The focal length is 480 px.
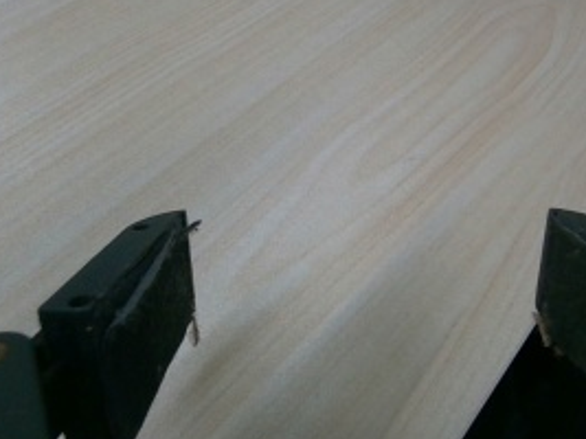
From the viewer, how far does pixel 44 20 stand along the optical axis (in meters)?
0.17

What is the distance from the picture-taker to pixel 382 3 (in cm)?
18.8

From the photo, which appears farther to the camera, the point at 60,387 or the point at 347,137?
the point at 347,137

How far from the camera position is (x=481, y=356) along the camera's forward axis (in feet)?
0.41

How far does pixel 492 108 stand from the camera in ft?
0.54

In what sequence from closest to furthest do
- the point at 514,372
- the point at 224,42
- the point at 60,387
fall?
1. the point at 60,387
2. the point at 514,372
3. the point at 224,42

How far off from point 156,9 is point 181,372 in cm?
13.2

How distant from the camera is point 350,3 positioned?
0.612ft

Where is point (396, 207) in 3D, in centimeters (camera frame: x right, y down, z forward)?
(3.2, -0.4, 14.4)

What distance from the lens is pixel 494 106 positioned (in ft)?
0.54

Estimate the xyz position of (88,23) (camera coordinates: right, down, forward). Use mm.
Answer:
(-73, -71, 174)

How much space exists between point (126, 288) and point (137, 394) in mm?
16

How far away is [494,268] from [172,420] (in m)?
0.10

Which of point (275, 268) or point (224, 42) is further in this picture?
point (224, 42)

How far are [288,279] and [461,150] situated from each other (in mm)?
74

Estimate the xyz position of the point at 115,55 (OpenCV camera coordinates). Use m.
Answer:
(-0.061, -0.057, 0.167)

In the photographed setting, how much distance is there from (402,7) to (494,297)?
0.400 ft

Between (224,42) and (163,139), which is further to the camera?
(224,42)

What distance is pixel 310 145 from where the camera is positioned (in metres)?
0.15

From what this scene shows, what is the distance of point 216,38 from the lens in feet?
0.57

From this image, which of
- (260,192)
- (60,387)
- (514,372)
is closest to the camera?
(60,387)

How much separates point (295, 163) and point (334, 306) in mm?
47

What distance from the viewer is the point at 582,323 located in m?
0.08
